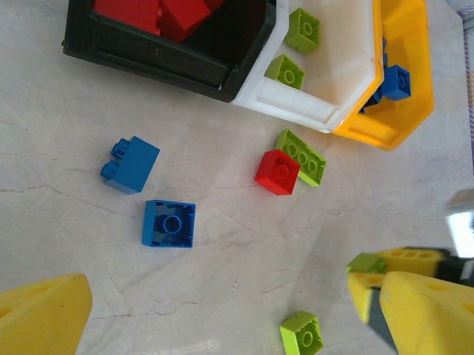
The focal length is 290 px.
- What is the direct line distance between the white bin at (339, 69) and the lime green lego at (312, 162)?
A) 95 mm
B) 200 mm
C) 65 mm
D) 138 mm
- A
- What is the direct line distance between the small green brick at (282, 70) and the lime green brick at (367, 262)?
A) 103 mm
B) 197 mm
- B
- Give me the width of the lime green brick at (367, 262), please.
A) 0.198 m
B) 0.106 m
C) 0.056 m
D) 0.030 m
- D
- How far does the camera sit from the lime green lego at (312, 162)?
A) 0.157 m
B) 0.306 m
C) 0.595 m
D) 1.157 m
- B
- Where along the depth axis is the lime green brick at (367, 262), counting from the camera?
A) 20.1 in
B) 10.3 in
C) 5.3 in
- B
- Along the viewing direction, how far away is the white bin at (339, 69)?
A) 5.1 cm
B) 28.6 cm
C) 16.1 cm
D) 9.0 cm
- B
